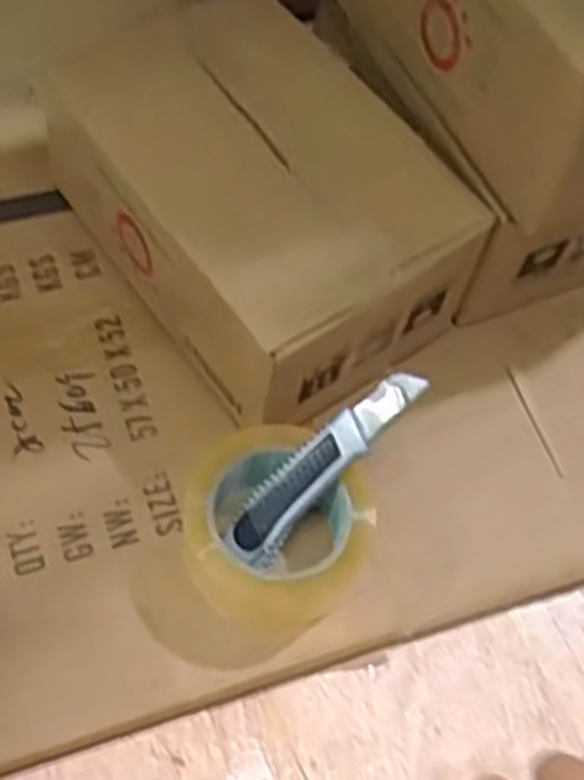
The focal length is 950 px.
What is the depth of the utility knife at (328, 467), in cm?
53.7
